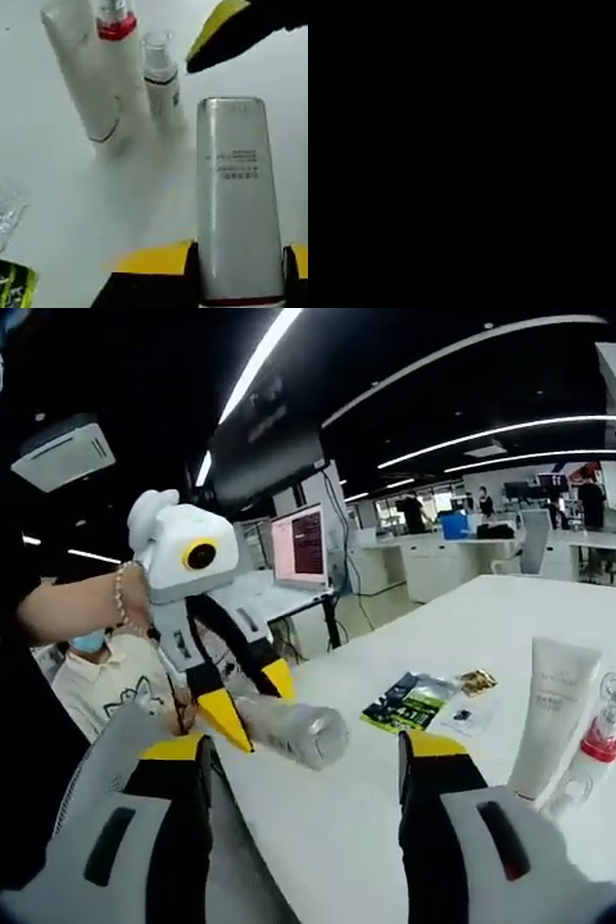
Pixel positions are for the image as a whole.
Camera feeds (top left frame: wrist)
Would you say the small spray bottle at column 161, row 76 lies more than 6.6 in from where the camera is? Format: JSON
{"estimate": true}
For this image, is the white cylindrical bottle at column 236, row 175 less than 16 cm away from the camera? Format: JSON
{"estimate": true}
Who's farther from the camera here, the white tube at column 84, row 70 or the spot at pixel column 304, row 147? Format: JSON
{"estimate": "spot at pixel column 304, row 147"}
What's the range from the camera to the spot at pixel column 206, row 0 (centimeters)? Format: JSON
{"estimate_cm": 56.1}
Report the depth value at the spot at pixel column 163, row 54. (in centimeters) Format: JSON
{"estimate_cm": 28.8}
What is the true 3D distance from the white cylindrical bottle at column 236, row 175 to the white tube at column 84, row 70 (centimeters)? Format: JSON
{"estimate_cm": 20.0}
